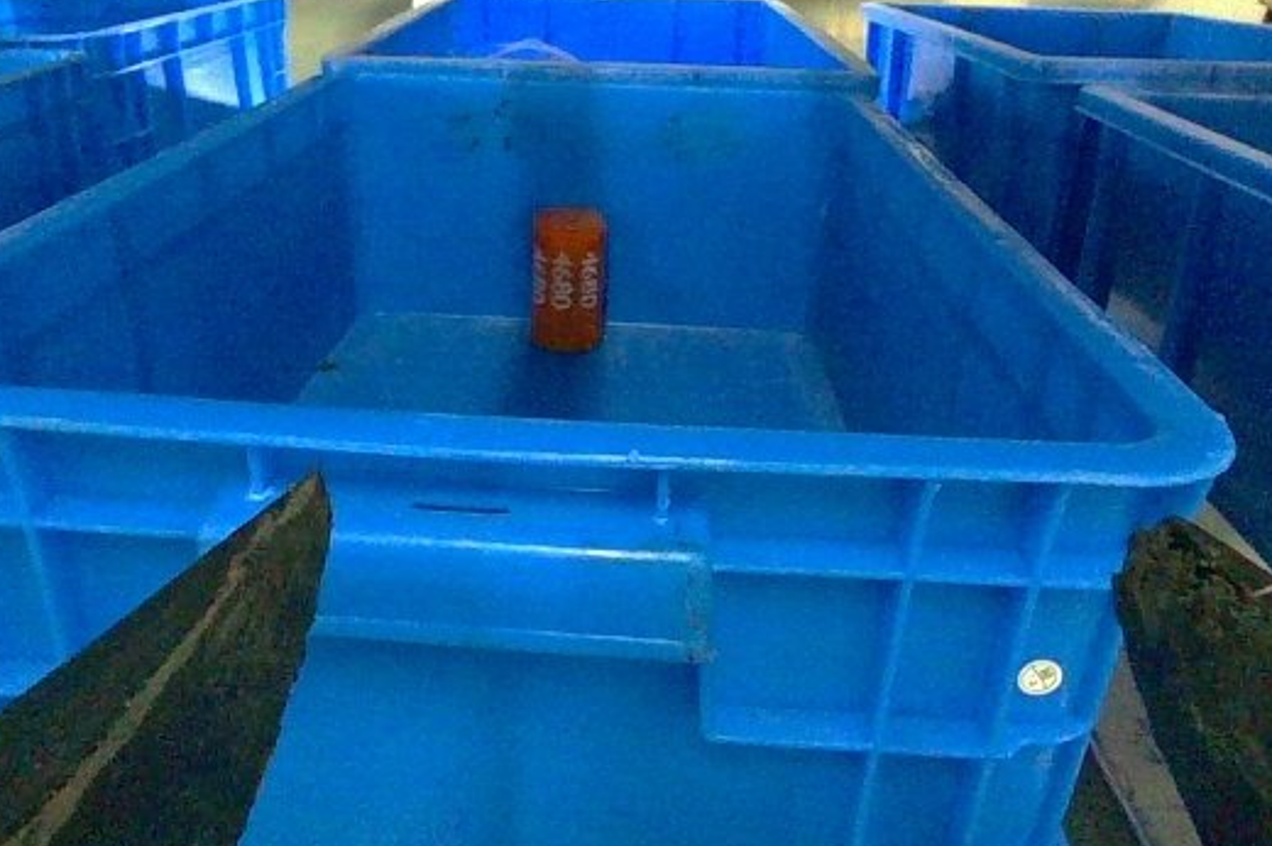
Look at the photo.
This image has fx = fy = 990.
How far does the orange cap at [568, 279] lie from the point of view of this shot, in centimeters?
I'd say 57.4 centimeters.
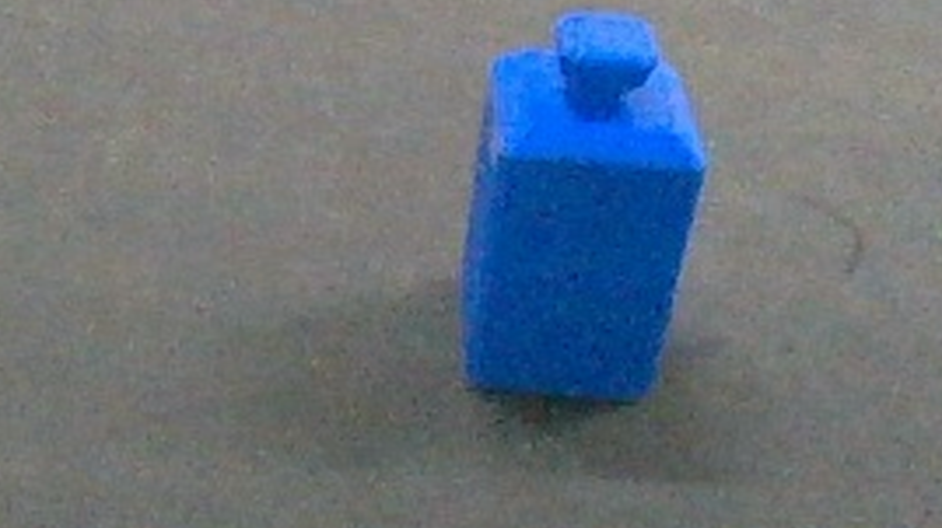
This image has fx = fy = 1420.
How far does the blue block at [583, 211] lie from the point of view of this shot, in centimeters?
I'd say 31.5 centimeters.
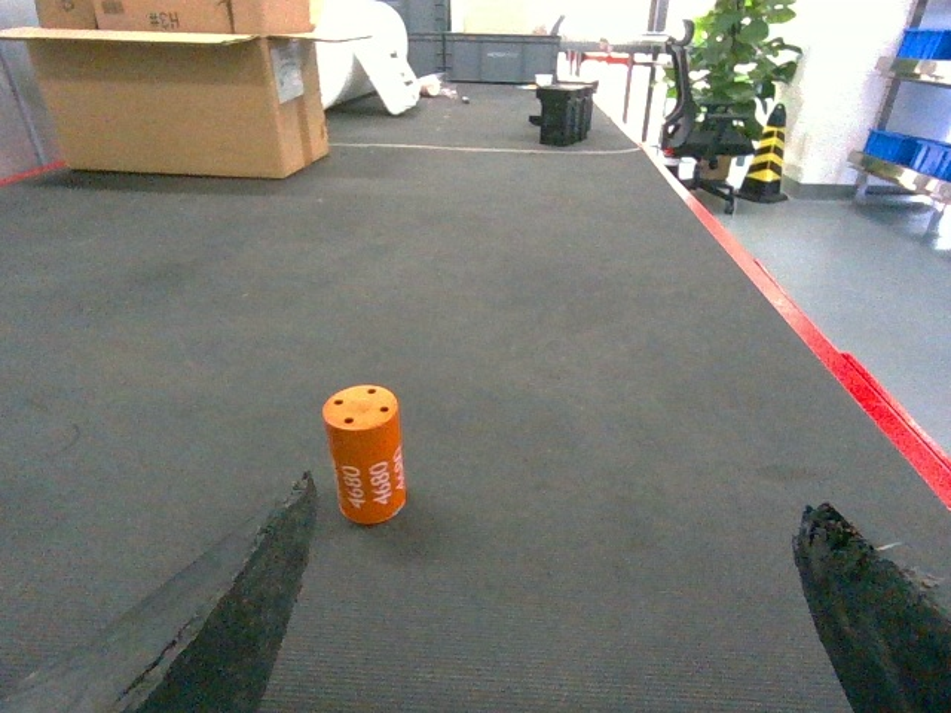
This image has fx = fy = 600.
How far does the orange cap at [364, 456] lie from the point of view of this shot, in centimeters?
I'd say 35.4 centimeters.
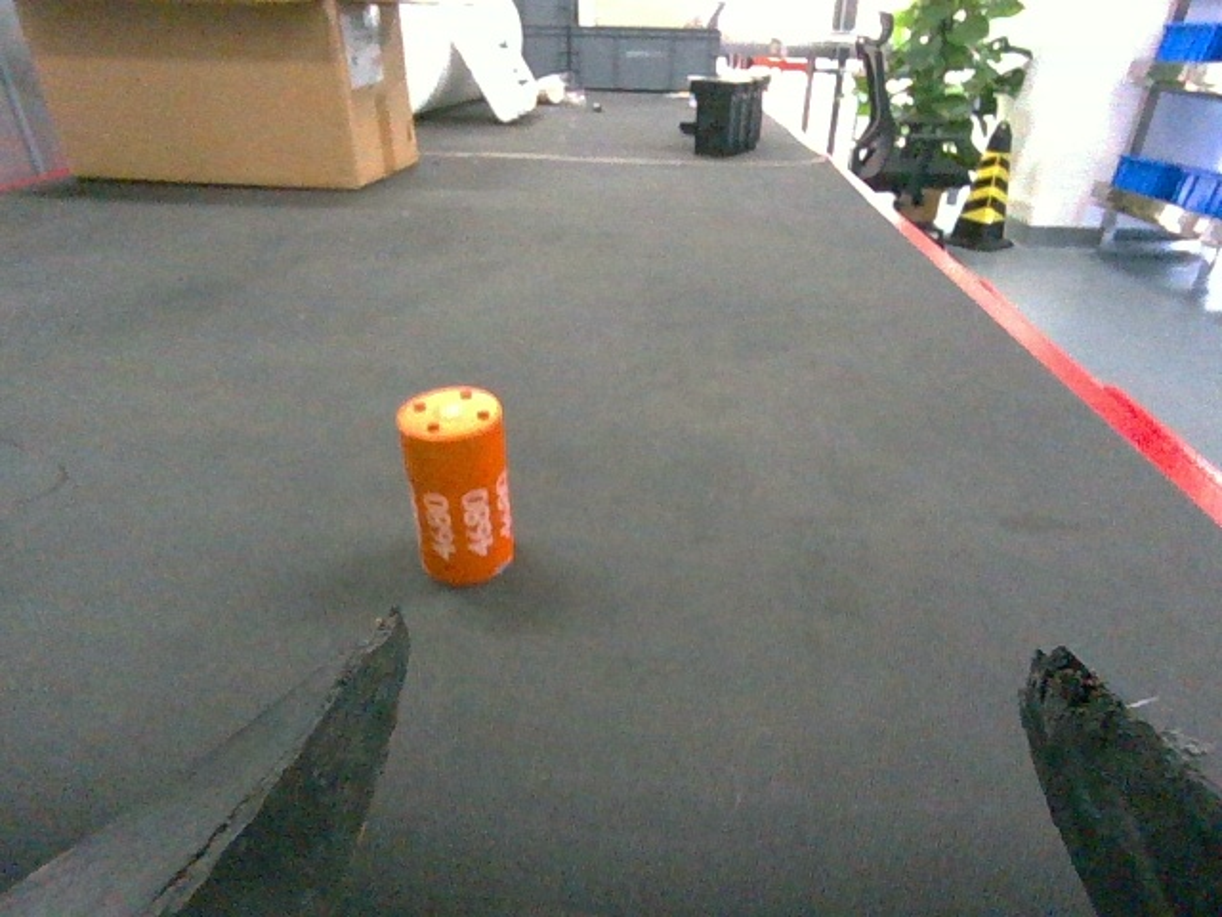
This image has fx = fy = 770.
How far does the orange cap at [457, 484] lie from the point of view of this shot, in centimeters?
I'd say 32.8 centimeters.
